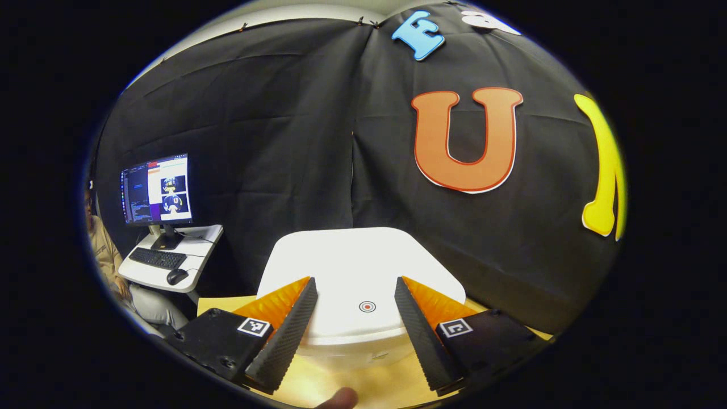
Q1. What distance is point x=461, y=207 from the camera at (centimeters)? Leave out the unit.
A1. 36.9

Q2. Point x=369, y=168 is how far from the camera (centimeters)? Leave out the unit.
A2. 62.3

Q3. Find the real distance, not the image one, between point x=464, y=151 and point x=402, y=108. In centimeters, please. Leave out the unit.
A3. 25.3

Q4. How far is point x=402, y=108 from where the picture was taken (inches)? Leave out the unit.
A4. 17.9

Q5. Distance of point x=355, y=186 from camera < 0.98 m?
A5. yep

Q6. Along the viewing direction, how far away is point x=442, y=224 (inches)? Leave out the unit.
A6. 16.4

